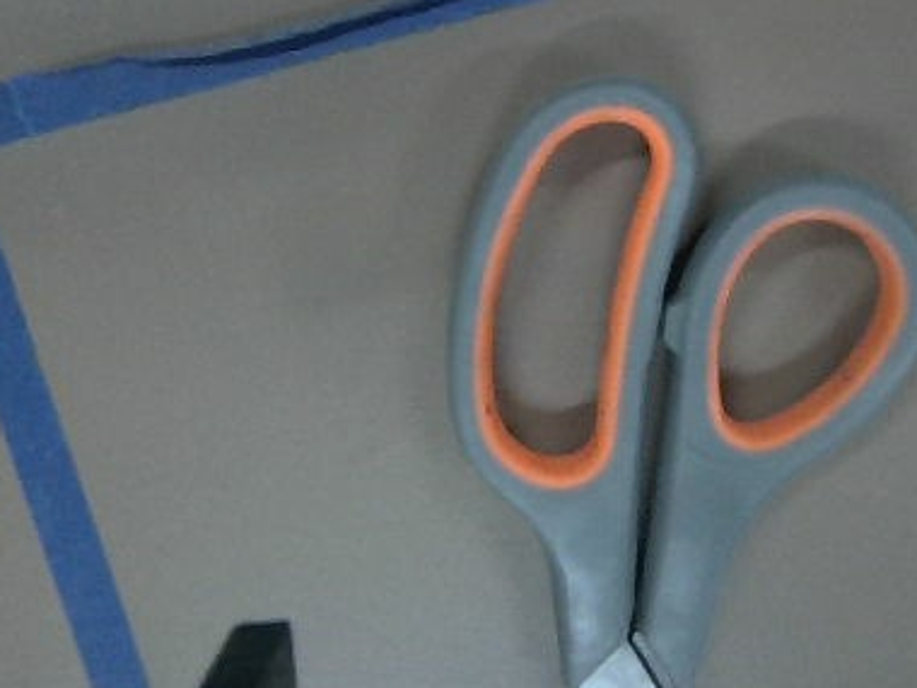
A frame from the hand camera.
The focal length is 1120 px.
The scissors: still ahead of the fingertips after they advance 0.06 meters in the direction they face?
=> nope
